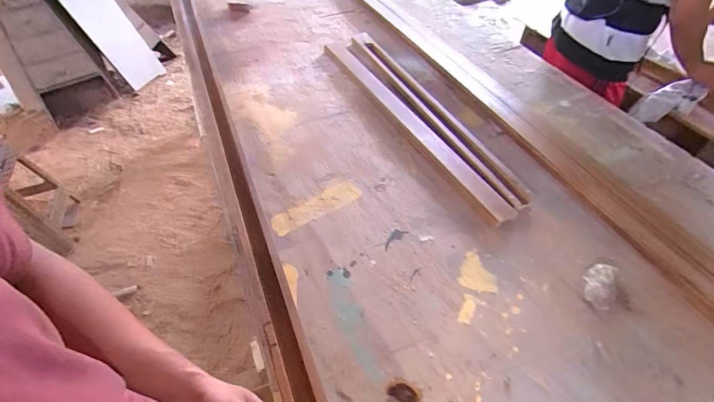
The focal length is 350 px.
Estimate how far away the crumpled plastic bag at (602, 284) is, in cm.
70.3
